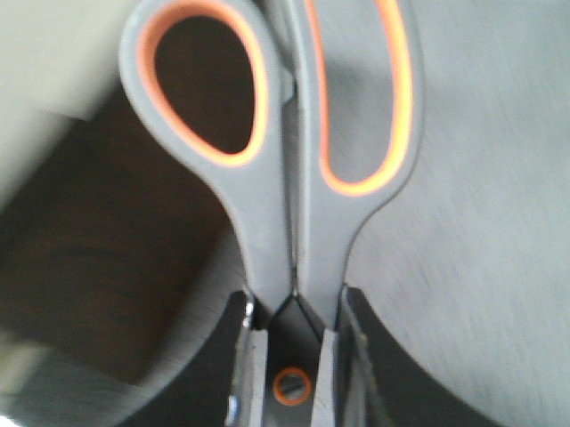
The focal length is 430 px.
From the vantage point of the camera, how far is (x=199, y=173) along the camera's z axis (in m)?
0.117

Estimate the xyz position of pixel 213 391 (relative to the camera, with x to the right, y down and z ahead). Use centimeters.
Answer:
(-1.3, 3.2, 7.4)

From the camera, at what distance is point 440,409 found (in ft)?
0.216

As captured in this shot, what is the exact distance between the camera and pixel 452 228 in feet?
1.287

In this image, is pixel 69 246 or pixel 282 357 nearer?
pixel 282 357

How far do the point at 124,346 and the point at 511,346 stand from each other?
283mm

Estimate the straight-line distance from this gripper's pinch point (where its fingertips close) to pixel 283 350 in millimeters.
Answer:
9

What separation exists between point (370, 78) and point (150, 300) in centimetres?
33.8

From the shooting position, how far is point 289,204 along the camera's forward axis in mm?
124

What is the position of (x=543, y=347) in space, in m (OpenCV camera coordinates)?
(0.195, 0.110, 0.337)

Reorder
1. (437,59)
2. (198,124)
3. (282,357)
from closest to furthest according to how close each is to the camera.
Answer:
(282,357) < (198,124) < (437,59)

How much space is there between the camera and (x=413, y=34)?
0.428 ft

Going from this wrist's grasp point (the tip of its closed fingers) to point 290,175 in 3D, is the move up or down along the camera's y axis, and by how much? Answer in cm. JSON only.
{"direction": "up", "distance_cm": 4.0}

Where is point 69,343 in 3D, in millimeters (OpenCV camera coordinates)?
(-115, 73, 231)

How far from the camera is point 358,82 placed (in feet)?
1.587

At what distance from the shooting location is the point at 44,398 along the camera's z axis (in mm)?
295

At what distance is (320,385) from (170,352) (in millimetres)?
123

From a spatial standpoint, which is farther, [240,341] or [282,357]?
[282,357]

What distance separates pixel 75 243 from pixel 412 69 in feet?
0.517

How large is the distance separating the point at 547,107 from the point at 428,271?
0.739 ft

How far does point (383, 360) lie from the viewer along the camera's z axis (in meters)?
0.081

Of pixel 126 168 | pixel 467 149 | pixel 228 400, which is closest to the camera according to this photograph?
pixel 228 400

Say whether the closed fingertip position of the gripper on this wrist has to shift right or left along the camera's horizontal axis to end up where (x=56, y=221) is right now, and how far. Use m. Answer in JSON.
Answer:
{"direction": "left", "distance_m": 0.096}

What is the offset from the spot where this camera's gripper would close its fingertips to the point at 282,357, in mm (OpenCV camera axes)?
(-2, 10, 3)

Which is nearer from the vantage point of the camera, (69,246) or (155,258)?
(69,246)

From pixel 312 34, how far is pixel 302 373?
0.093m

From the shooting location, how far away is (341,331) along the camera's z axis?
0.326 ft
